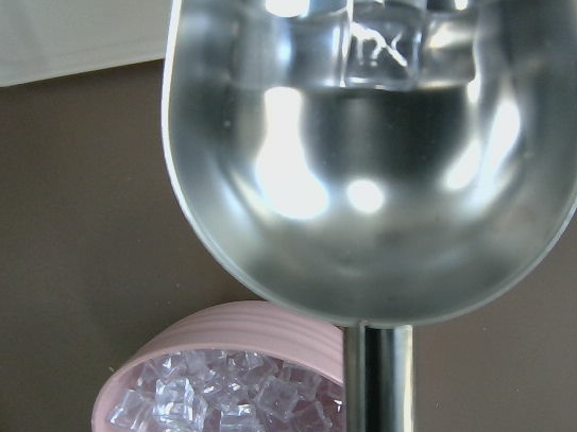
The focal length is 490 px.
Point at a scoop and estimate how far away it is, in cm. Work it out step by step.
Pixel: (379, 149)
Edge pixels: (202, 239), (556, 239)
Size in pixels = 556 − 202 = 354 px
Physical size ≈ 8.9 cm
Distance = focal length × physical size ÷ size in pixels = 490 × 8.9 ÷ 354 = 12.3 cm
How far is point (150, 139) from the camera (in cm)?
31.1
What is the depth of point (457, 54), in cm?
13.2
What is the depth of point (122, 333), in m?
0.397
